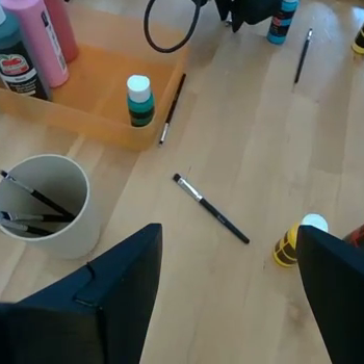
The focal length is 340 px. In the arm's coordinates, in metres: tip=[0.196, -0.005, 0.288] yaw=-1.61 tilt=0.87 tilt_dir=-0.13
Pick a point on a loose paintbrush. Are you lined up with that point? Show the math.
Loose paintbrush: at (212, 209)
Spot straight below the gripper: (180, 331)
Gap right in the image ≈ 0.037 m
Gap up in the image ≈ 0.146 m
Image right, in the arm's axes = (cos(yaw), sin(yaw)) = (cos(-1.61), sin(-1.61)) = (-0.039, -0.999)
Image up, in the arm's axes = (-sin(yaw), cos(yaw)) = (0.999, -0.039)
Move = gap right × image right + gap up × image up = 0.037 × (-0.039, -0.999) + 0.146 × (0.999, -0.039) = (0.144, -0.043) m
New position = tip + move = (0.196, -0.005) + (0.144, -0.043) = (0.340, -0.048) m
Length of the move = √(0.144² + (-0.043)²) = 0.150 m
Lined up (within 0.02 m)? 0.150 ≥ 0.02, so no
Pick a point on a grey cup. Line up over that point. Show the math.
Grey cup: at (41, 208)
Spot straight below the gripper: (180, 331)
Gap right in the image ≈ -0.153 m
Gap up in the image ≈ 0.111 m
Image right, in the arm's axes = (cos(yaw), sin(yaw)) = (cos(-1.61), sin(-1.61)) = (-0.039, -0.999)
Image up, in the arm's axes = (-sin(yaw), cos(yaw)) = (0.999, -0.039)
Move = gap right × image right + gap up × image up = -0.153 × (-0.039, -0.999) + 0.111 × (0.999, -0.039) = (0.117, 0.149) m
New position = tip + move = (0.196, -0.005) + (0.117, 0.149) = (0.313, 0.144) m
Length of the move = √(0.117² + 0.149²) = 0.189 m
Lined up before the move (within 0.02 m)? 0.189 ≥ 0.02, so no
